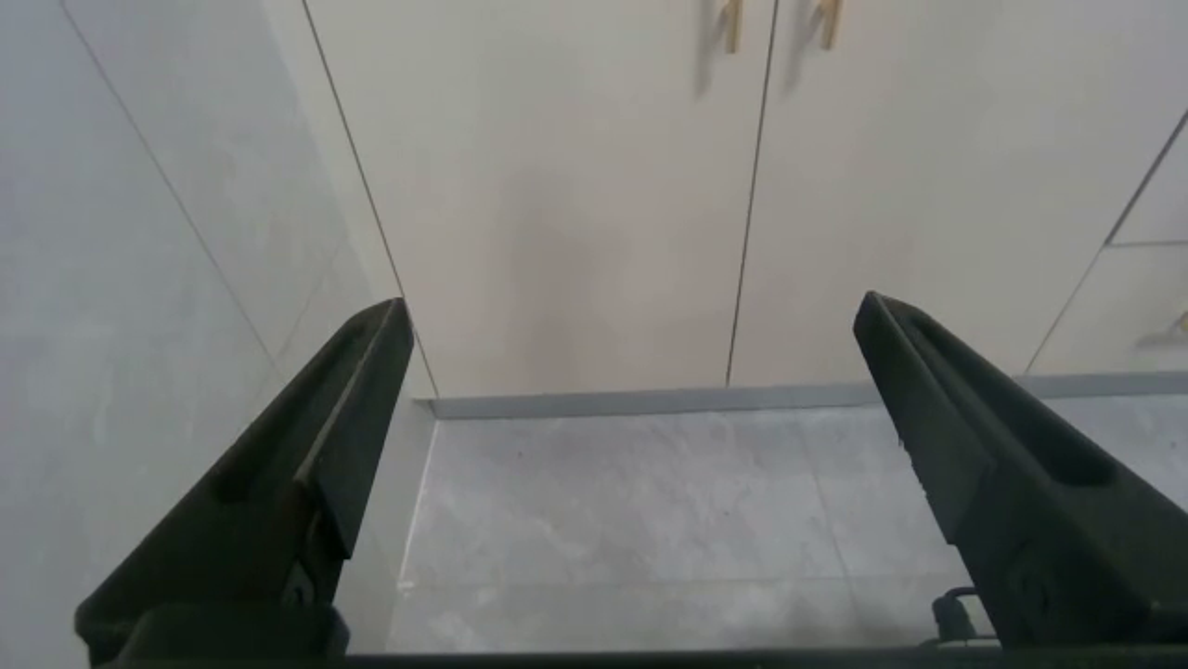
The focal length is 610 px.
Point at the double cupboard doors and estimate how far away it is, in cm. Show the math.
Location: (555, 186)
Edges: (374, 198), (1127, 198)
Size in the image = 1127 - 374 = 753 px
True size ≈ 80.3 cm
Distance = focal length × true size / size in the image = 610 × 80.3 / 753 = 65.1 cm
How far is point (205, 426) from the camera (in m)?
0.418
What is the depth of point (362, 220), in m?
0.626
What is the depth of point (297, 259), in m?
0.537
